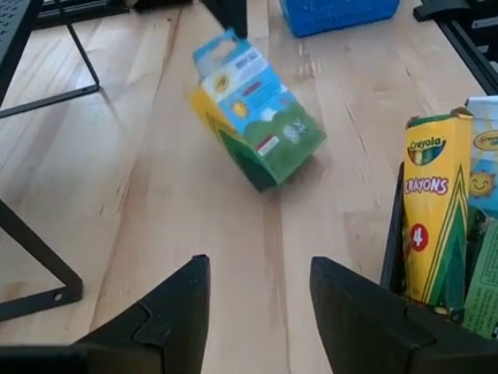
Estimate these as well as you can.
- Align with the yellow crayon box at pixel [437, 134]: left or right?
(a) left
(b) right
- b
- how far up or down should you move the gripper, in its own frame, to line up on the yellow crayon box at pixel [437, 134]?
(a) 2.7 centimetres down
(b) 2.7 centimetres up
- b
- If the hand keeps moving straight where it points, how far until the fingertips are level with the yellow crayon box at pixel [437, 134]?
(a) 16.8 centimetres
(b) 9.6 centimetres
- b
